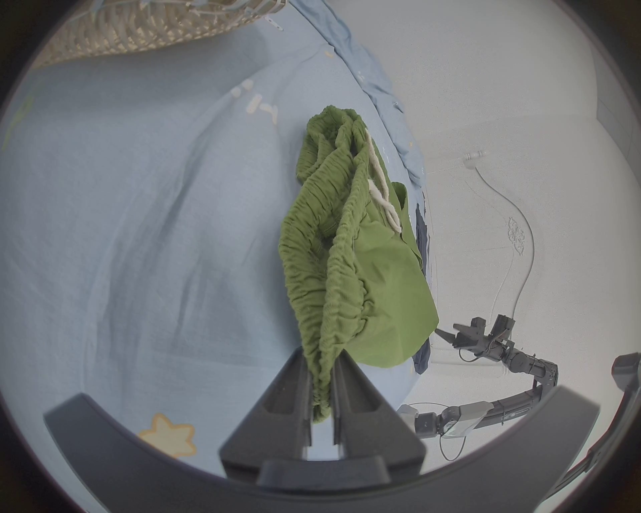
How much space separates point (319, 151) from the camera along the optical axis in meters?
0.13

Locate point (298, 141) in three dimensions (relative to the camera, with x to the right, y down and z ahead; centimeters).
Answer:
(-2.2, -11.4, 15.1)

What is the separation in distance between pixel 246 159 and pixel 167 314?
0.11 meters

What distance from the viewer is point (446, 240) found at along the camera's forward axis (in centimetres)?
90.8

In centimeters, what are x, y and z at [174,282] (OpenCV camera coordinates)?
(-7.4, 1.3, 7.0)

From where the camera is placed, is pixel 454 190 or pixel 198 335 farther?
pixel 454 190

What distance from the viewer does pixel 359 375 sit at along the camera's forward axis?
62mm

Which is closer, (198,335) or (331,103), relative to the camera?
(198,335)

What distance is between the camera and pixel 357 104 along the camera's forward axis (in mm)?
320

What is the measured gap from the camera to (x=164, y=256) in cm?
6.8

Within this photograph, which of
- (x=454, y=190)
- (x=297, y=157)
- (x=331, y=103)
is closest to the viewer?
(x=297, y=157)

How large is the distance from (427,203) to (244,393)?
1343 millimetres

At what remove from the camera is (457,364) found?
644mm

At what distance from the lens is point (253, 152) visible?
4.39 inches

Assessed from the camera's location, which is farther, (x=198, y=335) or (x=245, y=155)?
(x=245, y=155)

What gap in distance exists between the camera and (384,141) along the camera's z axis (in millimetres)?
456

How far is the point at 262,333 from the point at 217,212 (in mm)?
83

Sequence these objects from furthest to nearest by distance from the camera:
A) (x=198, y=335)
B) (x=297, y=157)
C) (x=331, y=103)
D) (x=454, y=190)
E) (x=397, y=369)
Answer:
(x=454, y=190) > (x=397, y=369) > (x=331, y=103) > (x=297, y=157) > (x=198, y=335)

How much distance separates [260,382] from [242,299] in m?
0.06

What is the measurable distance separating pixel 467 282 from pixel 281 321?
1045mm

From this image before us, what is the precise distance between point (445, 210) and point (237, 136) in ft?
4.11

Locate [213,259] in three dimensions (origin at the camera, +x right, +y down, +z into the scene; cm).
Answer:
(-6.0, 0.2, 8.8)

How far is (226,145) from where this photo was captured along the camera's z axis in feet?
0.31
